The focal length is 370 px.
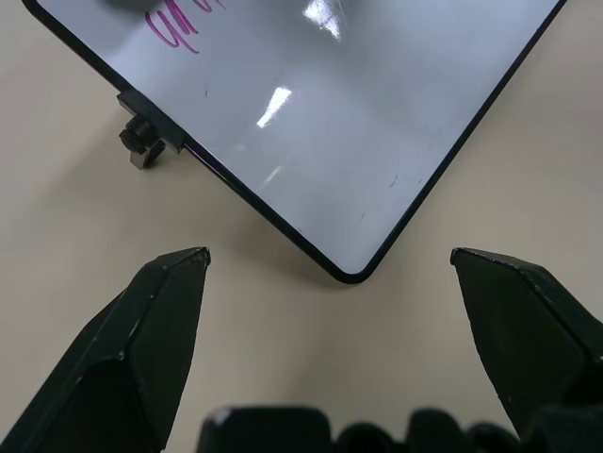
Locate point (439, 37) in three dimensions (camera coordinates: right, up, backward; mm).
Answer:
(76, 105, -202)

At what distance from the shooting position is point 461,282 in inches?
3.94

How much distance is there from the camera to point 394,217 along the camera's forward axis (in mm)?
186

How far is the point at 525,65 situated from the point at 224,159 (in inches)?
7.71

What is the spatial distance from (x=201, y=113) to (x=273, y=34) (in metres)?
0.05

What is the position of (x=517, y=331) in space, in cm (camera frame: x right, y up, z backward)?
(4.4, -2.1, -7.4)

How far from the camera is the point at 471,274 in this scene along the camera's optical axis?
0.09 meters

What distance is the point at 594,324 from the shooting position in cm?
6.3

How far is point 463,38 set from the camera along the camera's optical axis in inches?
8.14

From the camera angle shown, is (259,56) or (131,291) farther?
(259,56)

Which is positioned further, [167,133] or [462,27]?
[462,27]

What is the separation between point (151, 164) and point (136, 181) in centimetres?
1.5

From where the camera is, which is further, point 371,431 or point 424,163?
point 424,163

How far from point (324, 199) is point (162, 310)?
11.9 centimetres

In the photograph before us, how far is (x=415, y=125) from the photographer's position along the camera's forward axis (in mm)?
194

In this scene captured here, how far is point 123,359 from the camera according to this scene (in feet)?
0.19

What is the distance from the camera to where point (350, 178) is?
7.19 inches
